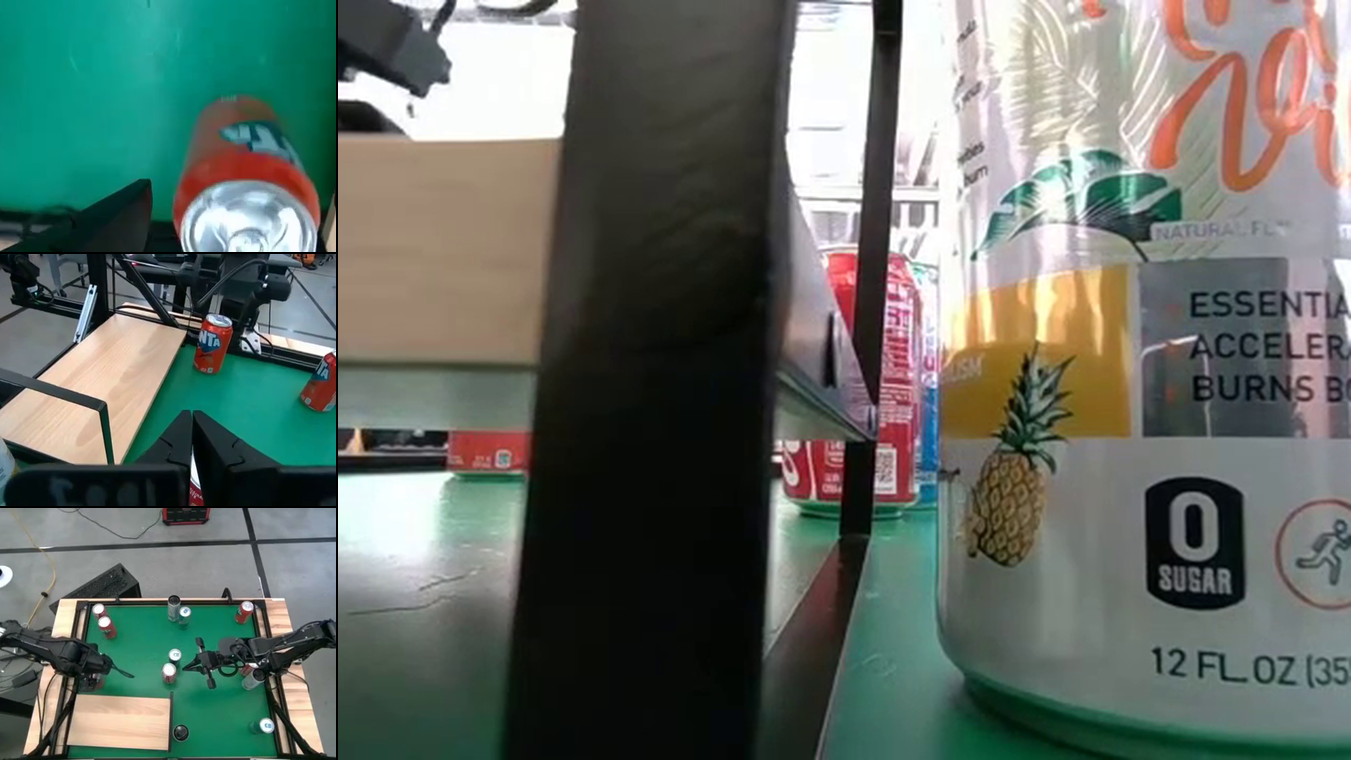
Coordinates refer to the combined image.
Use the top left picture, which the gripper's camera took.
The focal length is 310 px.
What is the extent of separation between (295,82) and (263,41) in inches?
1.38

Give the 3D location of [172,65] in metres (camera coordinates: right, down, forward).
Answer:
(0.004, -0.039, 0.204)

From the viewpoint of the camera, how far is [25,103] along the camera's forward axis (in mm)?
225

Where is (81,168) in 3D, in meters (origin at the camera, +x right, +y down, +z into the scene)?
(-0.061, 0.031, 0.233)

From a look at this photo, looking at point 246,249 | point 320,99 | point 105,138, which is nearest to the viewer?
point 246,249

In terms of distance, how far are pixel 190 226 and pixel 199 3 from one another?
14.6 cm

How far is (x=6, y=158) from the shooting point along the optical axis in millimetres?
240

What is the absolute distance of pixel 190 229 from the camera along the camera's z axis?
0.092 m

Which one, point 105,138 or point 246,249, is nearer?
point 246,249

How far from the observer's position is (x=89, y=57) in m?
0.210

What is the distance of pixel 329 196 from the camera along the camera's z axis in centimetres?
20.8

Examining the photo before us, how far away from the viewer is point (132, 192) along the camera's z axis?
9.5 centimetres

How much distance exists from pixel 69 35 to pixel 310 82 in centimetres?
15.9

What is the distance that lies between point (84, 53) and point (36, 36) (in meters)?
0.031

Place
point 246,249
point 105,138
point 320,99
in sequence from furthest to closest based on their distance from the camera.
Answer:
point 105,138 → point 320,99 → point 246,249

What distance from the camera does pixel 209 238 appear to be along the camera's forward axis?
0.091 m

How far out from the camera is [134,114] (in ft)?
0.710

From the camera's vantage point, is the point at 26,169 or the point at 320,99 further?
the point at 26,169

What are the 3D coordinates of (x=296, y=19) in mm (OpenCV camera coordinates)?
(81, -67, 184)

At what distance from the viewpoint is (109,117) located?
220mm

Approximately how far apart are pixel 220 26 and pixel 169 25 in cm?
3.2

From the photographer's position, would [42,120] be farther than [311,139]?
Yes

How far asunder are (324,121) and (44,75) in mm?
191
